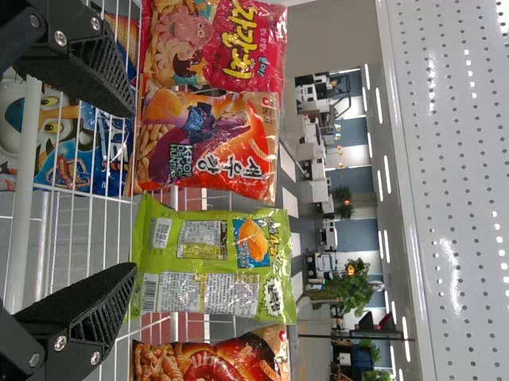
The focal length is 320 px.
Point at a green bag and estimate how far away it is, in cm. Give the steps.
Position in the image: (211, 261)
Edges: (133, 255), (290, 261)
Size in the image = √((290 − 133)² + (261 − 255)²) = 157 px
Actual size ≈ 21.6 cm
Distance from the camera = focal length × actual size / size in the image = 320 × 21.6 / 157 = 44.0 cm
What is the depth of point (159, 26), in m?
0.44
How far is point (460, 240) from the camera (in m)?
0.39
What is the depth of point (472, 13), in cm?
43.0
